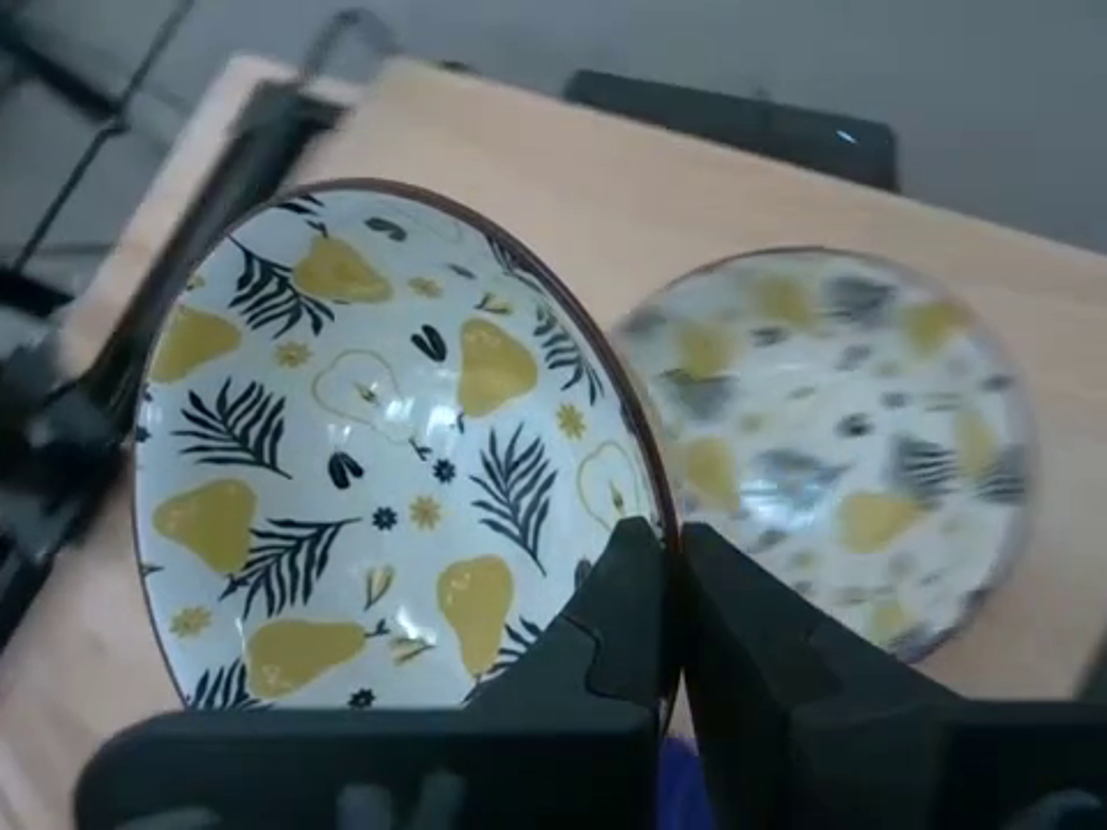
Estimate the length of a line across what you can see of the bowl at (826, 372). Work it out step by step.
Actual size ≈ 12.0 cm
Edges: (650, 297), (1022, 538)
Apparent size = √((1022 − 650)² + (538 − 297)²) = 443 px
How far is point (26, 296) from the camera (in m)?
1.423
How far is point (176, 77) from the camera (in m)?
2.037
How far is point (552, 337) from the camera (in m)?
0.138
